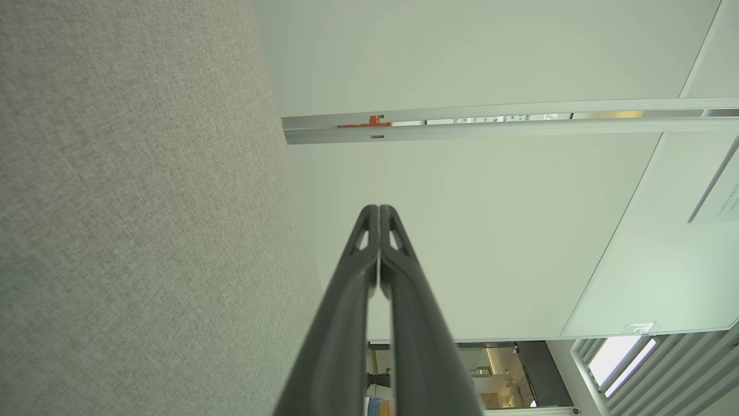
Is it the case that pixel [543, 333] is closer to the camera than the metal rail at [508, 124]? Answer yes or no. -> no
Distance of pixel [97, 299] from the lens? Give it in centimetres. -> 13 centimetres
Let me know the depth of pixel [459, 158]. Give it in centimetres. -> 78 centimetres
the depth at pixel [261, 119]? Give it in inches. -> 13 inches
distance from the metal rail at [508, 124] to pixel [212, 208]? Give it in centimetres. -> 72 centimetres
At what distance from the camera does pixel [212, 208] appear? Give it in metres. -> 0.23 metres
